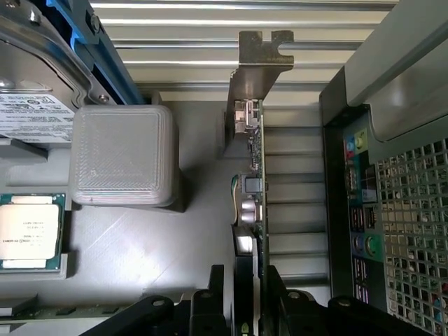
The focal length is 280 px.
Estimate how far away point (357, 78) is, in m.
0.167
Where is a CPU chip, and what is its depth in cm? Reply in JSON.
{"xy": [28, 232], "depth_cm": 19.0}
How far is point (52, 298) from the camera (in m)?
0.196
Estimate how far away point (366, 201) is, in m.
0.180
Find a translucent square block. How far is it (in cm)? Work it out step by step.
Pixel: (122, 155)
Edges: (123, 106), (123, 206)
Size in pixels = 206 - 106 = 100 px
True size ≈ 2.8 cm
Distance = focal length · true size / size in pixels = 280 · 2.8 / 100 = 7.8 cm
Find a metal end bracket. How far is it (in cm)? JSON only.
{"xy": [262, 63], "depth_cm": 9.3}
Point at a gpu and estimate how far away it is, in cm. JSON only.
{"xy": [257, 161], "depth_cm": 14.2}
